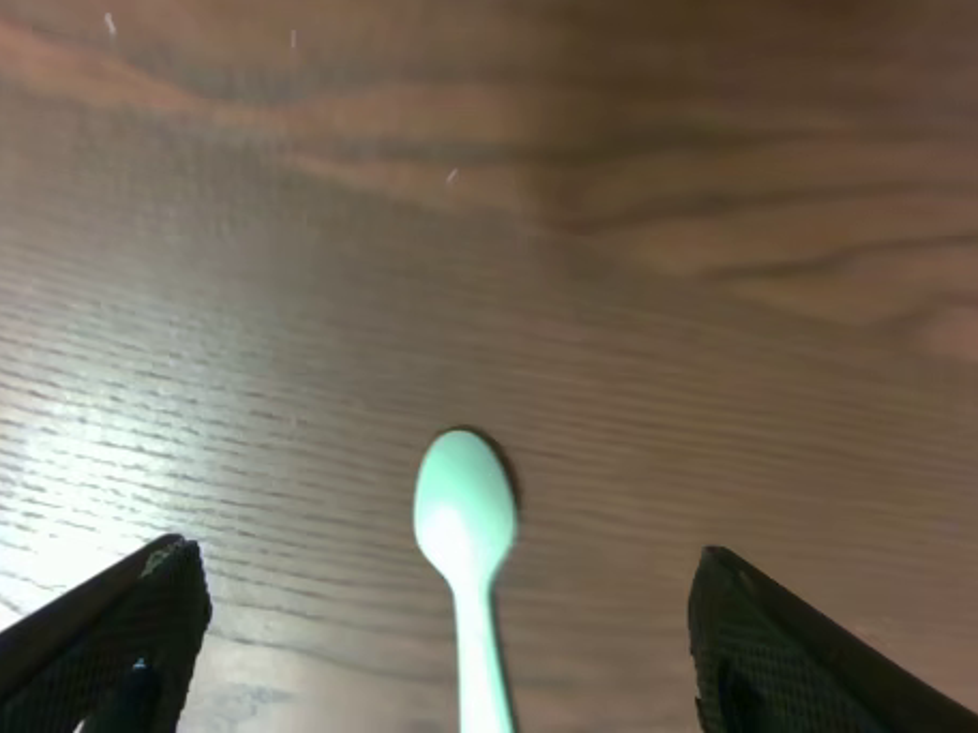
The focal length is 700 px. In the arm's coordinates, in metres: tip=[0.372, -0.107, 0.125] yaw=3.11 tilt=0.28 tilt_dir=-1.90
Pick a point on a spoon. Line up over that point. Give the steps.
Spoon: at (466, 500)
Where the gripper would land: (403, 384)
Offset right in the image ≈ 0.021 m
Offset up in the image ≈ -0.038 m
Image right, in the arm's axes = (cos(yaw), sin(yaw)) = (cos(3.11), sin(3.11)) = (-1.000, 0.032)
Image up, in the arm's axes = (-sin(yaw), cos(yaw)) = (-0.032, -1.000)
Move = offset right × image right + offset up × image up = 0.021 × (-1.000, 0.032) + (-0.038) × (-0.032, -1.000) = (-0.020, 0.039) m
New position = tip + move = (0.372, -0.107) + (-0.020, 0.039) = (0.352, -0.068) m
Length of the move = √((-0.020)² + 0.039²) = 0.044 m
Lined up to begin with (within 0.02 m)? 0.044 ≥ 0.02, so no
